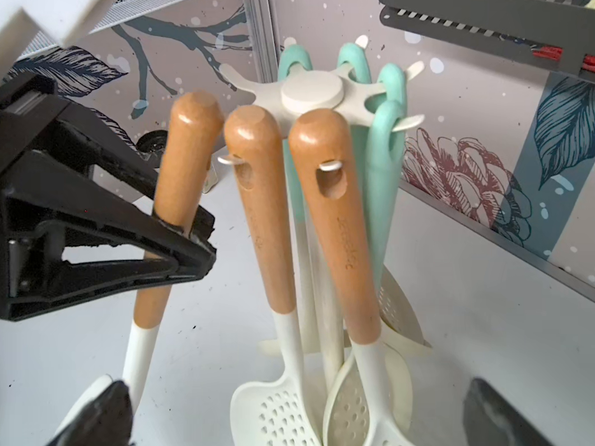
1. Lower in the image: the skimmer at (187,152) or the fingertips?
the fingertips
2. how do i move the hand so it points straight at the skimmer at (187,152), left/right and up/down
left: 4.1 cm and up: 3.3 cm
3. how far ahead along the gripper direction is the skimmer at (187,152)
7.0 cm
